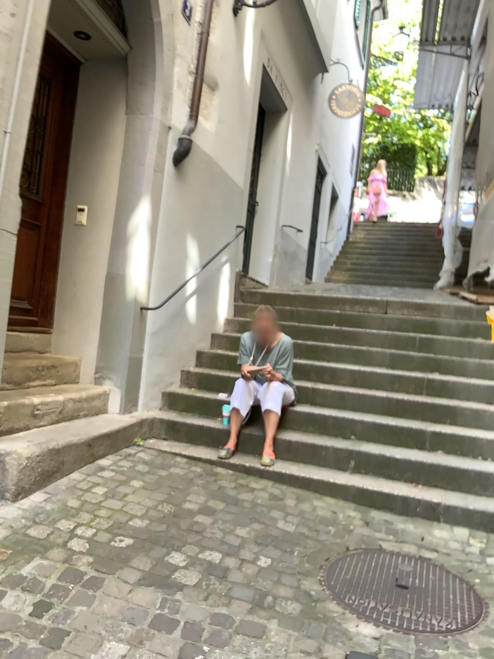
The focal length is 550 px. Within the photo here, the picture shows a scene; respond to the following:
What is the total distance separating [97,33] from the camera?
385 cm

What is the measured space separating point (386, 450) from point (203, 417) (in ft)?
4.72

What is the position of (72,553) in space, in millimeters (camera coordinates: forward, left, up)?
(2365, 752, -965)

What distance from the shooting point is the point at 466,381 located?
448cm

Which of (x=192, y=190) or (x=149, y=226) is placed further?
(x=192, y=190)

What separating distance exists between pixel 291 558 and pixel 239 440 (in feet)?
5.07

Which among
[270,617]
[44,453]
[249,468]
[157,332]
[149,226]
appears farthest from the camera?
[157,332]

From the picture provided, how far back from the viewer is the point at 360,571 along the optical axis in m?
2.56

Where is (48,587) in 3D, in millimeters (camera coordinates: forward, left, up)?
(2146, 772, -1005)

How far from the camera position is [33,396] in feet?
11.0

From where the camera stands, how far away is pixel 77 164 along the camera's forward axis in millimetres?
4277

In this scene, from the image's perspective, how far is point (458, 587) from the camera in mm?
2506

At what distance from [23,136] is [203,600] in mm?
2275

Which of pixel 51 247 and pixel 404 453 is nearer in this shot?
pixel 404 453

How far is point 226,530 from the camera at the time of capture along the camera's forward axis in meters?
2.78

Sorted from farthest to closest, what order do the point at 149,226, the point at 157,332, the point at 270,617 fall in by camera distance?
the point at 157,332 > the point at 149,226 > the point at 270,617

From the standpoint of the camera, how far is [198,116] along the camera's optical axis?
4.68 meters

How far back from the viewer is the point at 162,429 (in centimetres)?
424

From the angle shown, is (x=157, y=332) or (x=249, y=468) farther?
(x=157, y=332)

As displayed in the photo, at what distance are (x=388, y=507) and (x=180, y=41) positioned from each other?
12.3 ft

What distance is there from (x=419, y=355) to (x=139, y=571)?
3406 millimetres

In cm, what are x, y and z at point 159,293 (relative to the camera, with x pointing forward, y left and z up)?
(463, 74, 29)

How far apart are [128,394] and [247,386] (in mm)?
966
